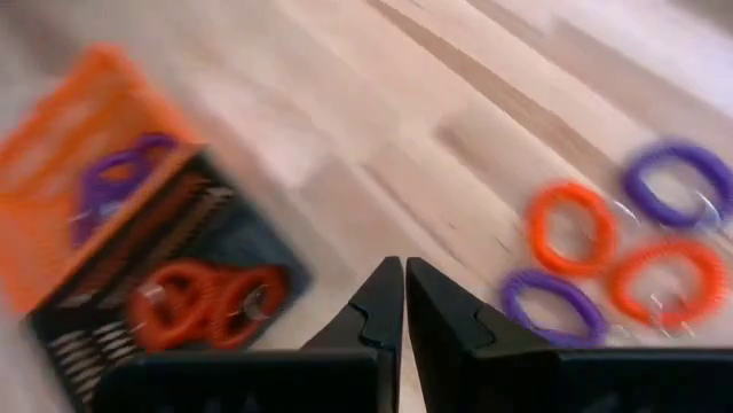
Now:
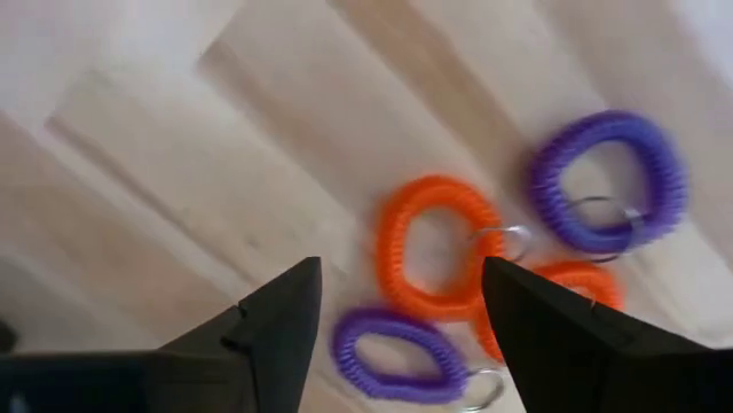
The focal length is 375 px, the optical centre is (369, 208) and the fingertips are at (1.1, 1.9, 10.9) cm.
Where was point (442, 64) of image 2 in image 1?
[560, 130]
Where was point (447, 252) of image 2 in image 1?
[577, 233]
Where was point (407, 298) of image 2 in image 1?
[552, 259]
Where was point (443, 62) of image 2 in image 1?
[560, 129]
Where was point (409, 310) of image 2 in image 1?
[554, 271]
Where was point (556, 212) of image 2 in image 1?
[648, 203]
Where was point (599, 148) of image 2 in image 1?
[670, 168]
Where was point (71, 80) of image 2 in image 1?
[378, 146]
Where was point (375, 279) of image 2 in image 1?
[528, 251]
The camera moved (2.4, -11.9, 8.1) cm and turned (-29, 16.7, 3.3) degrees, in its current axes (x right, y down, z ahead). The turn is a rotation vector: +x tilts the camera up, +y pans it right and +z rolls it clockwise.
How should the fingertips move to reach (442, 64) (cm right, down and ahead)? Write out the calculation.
Same point in image 1: (560, 130)
Lens distortion: small
Corrected for the turn = (560, 130) rotated by (29, -16.7, -3.3) degrees = (456, -102)
Parallax in y = -102 - 64 = -166 px
Pixels from centre = -102 - 208 = -310 px
Depth = (focal length · move down - pixels from centre · move ahead) / parallax = (375 · (-11.9) - (-310) · 8.1) / (-166) = (-4462.5 - (-2511)) / (-166) = -1951.5 / (-166) = 11.8 cm
Right of the camera = (x - centre x) · depth / focal length = (442 - 369) · 11.8 / 375 = 2.3 cm
Down from the camera = (y - centre y) · depth / focal length = (64 - 208) · 11.8 / 375 = -4.5 cm
Offset = (right, down, depth) - fingertips = (2.3, -4.5, 11.8) - (1.1, 1.9, 10.9) = (1.2, -6.4, 0.9) cm
Between the fingers? no
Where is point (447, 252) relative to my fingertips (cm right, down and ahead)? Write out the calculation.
Same point in image 1: (577, 233)
Lens distortion: small
Corrected for the turn = (577, 233) rotated by (29, -16.7, -3.3) degrees = (458, 30)
Parallax in y = 30 - 252 = -222 px
Pixels from centre = 30 - 208 = -178 px
Depth = (focal length · move down - pixels from centre · move ahead) / parallax = (375 · (-11.9) - (-178) · 8.1) / (-222) = (-4462.5 - (-1441.8)) / (-222) = -3020.7 / (-222) = 13.6 cm
Right of the camera = (x - centre x) · depth / focal length = (447 - 369) · 13.6 / 375 = 2.8 cm
Down from the camera = (y - centre y) · depth / focal length = (252 - 208) · 13.6 / 375 = 1.6 cm
Offset = (right, down, depth) - fingertips = (2.8, 1.6, 13.6) - (1.1, 1.9, 10.9) = (1.7, -0.3, 2.7) cm
Between the fingers? no
